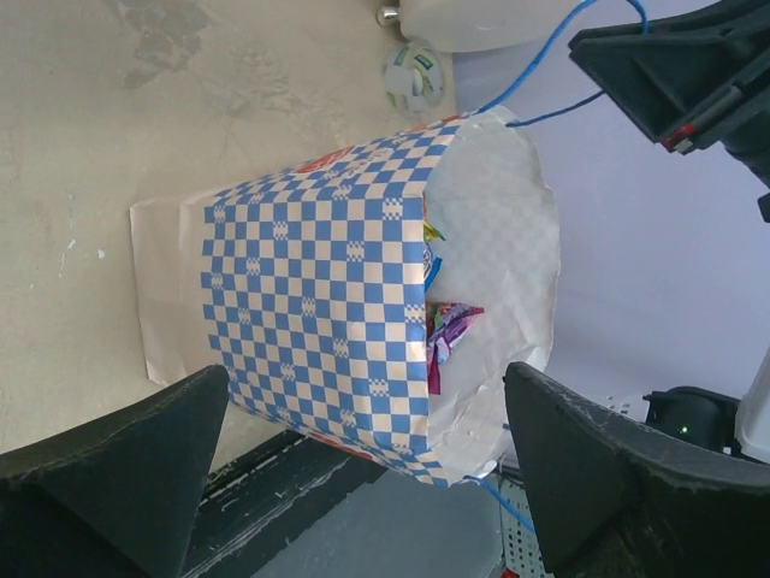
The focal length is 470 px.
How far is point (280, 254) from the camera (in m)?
0.299
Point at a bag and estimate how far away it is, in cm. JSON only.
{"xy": [282, 277], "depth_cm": 30.0}
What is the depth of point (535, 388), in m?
0.119
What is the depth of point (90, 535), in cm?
7.8
